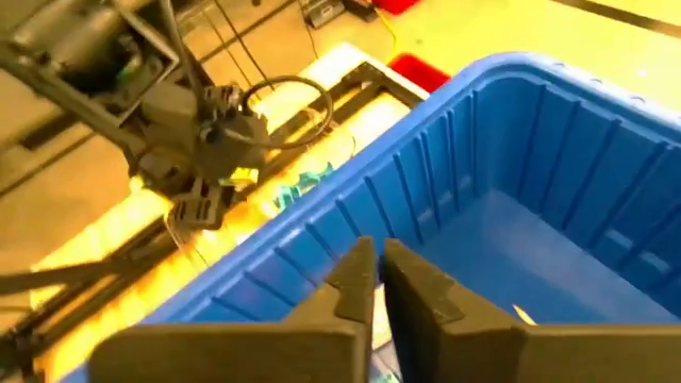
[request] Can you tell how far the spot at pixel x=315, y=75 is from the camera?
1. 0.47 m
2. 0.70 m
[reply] 2
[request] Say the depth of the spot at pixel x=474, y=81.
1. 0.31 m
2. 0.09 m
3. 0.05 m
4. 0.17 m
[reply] 1
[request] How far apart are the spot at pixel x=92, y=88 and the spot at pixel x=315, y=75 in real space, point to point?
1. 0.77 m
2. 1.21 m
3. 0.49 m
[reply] 3
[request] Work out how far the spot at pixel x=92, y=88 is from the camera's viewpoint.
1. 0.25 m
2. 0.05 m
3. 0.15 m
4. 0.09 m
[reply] 1
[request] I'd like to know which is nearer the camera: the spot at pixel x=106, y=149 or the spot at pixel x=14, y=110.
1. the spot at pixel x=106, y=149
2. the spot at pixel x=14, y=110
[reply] 2
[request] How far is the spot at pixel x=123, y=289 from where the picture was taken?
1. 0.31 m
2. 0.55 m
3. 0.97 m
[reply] 2
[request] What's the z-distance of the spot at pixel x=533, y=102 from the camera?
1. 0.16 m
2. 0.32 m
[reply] 2
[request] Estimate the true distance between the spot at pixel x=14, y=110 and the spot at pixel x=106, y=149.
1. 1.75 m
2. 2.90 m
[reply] 1
